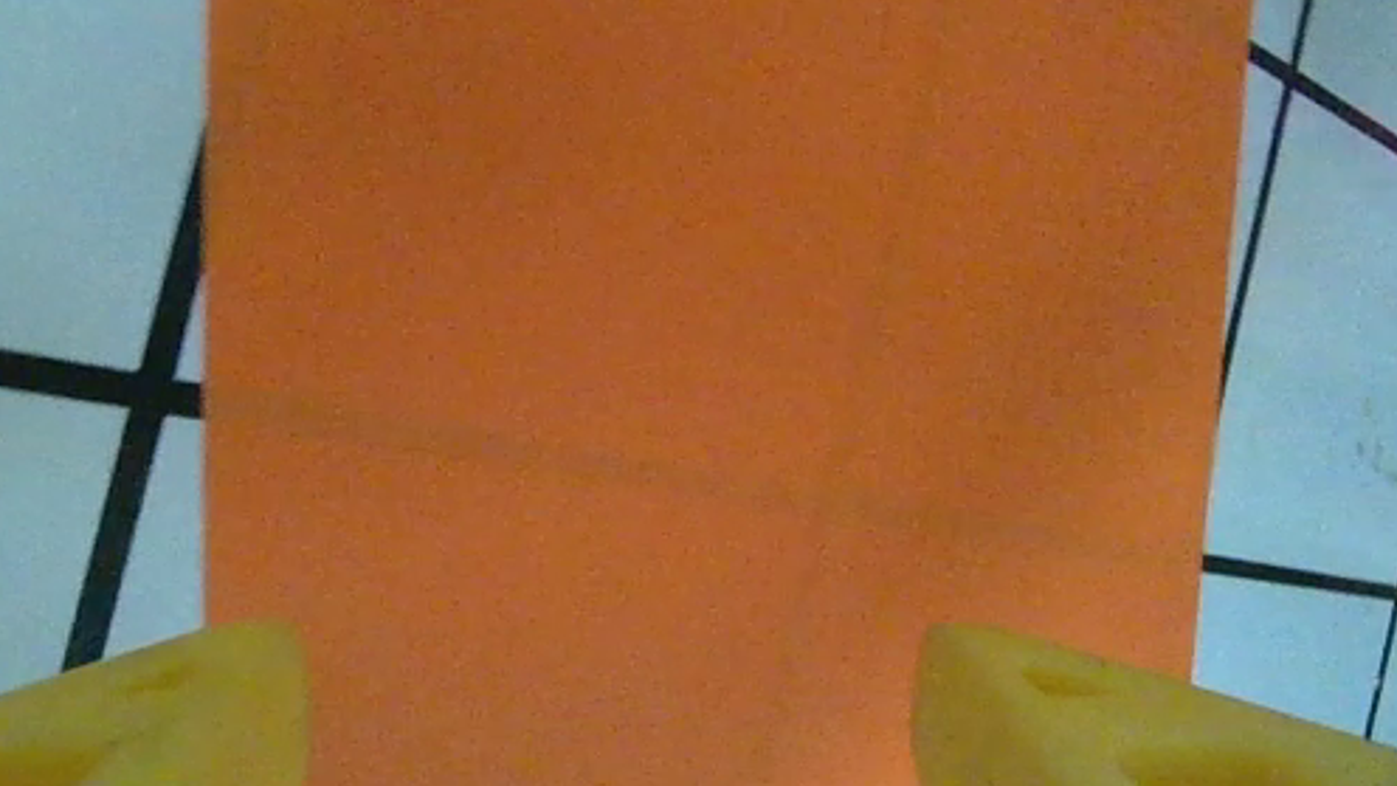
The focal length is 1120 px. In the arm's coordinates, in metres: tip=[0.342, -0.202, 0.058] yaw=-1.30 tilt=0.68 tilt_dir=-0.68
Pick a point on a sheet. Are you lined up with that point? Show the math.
Sheet: pixel (708, 291)
Spot straight below the gripper: (388, 526)
Error right in the picture ≈ 0.047 m
Error up in the picture ≈ 0.025 m
Picture right, in the arm's axes = (cos(yaw), sin(yaw)) = (cos(-1.30), sin(-1.30)) = (0.267, -0.964)
Picture up, in the arm's axes = (-sin(yaw), cos(yaw)) = (0.964, 0.267)
Move = error right × picture right + error up × picture up = 0.047 × (0.267, -0.964) + 0.025 × (0.964, 0.267) = (0.037, -0.039) m
New position = tip + move = (0.342, -0.202) + (0.037, -0.039) = (0.379, -0.241) m
Length of the move = √(0.037² + (-0.039)²) = 0.054 m
Lined up (within 0.02 m)? 0.054 ≥ 0.02, so no
